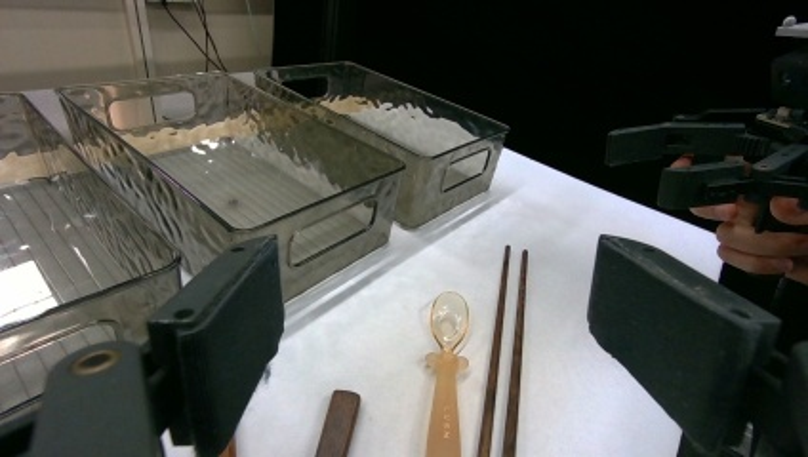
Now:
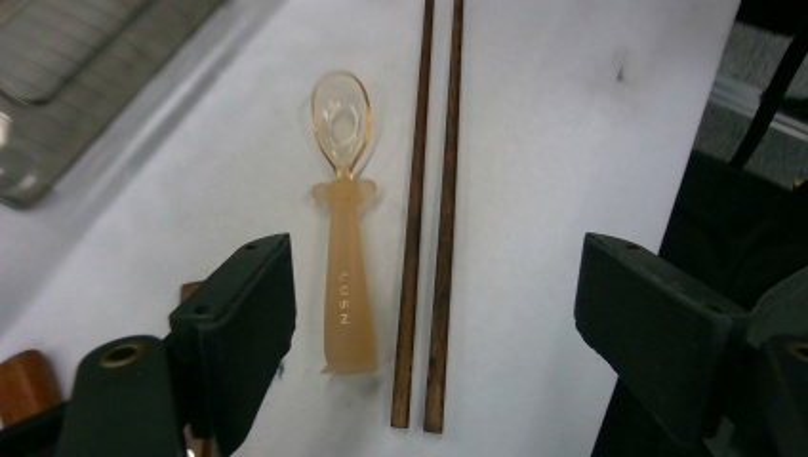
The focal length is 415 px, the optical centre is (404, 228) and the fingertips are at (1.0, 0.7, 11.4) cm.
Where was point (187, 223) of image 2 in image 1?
[339, 357]
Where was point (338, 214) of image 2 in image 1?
[443, 372]
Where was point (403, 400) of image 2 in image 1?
out of view
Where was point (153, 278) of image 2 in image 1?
[311, 385]
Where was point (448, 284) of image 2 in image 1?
[514, 441]
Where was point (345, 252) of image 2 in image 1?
[448, 394]
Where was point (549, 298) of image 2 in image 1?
out of view
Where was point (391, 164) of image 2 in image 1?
[476, 357]
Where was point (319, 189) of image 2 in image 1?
[430, 356]
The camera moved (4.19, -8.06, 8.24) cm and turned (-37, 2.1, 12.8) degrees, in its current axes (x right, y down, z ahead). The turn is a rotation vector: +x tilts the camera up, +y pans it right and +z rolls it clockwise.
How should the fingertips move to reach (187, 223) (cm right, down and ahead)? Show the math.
In image 1: (339, 357)
Lens distortion: small
Without the rotation = (339, 357) rotated by (37, -2.1, -12.8) degrees = (322, 95)
Disparity in x = 322 - 187 = 135 px
Pixels from centre = 322 - 404 = -82 px
Depth = (focal length × move right - pixels from centre × move ahead) / disparity = (415 × 4.19 - (-82) × 8.24) / 135 = (1738.85 - (-675.68)) / 135 = 2414.53 / 135 = 17.9 cm
Right of the camera = (x - centre x) × depth / focal length = (187 - 404) × 17.9 / 415 = -9.4 cm
Down from the camera = (y - centre y) × depth / focal length = (223 - 228) × 17.9 / 415 = -0.2 cm
From the fingertips = (right, down, depth) - fingertips = (-9.4, -0.2, 17.9) - (1.0, 0.7, 11.4) = (-10.4, -0.9, 6.5) cm
Is that point where the fingertips would close? no
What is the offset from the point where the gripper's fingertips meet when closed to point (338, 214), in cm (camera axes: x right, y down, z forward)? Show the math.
In image 1: (443, 372)
Lens distortion: small
Without the rotation = (443, 372) rotated by (37, -2.1, -12.8) degrees = (427, 86)
Disparity in y = 86 - 214 = -128 px
Pixels from centre = 86 - 228 = -142 px
Depth = (focal length × move down - pixels from centre × move ahead) / disparity = (415 × (-8.06) - (-142) × 8.24) / (-128) = (-3344.9 - (-1170.08)) / (-128) = -2174.82 / (-128) = 17.0 cm
Right of the camera = (x - centre x) × depth / focal length = (338 - 404) × 17.0 / 415 = -2.7 cm
Down from the camera = (y - centre y) × depth / focal length = (214 - 228) × 17.0 / 415 = -0.6 cm
From the fingertips = (right, down, depth) - fingertips = (-2.7, -0.6, 17.0) - (1.0, 0.7, 11.4) = (-3.7, -1.3, 5.6) cm
Is that point where the fingertips would close? no
